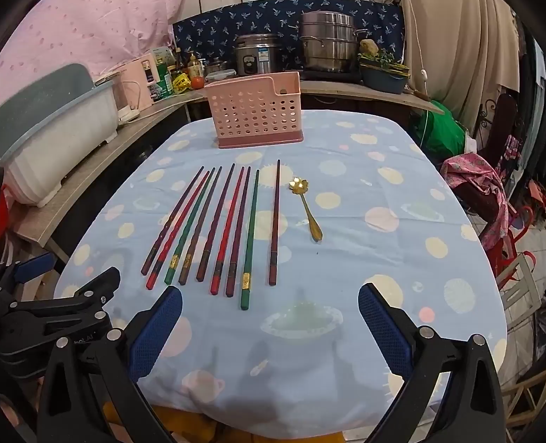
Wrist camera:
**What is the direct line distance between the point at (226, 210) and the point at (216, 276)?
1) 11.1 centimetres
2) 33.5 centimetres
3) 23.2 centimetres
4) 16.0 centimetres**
1

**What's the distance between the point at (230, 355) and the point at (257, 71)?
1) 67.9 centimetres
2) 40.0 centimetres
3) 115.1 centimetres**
3

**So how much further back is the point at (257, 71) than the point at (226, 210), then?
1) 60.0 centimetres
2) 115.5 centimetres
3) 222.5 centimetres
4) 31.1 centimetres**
1

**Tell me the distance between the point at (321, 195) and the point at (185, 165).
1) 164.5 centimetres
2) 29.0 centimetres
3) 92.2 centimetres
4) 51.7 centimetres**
2

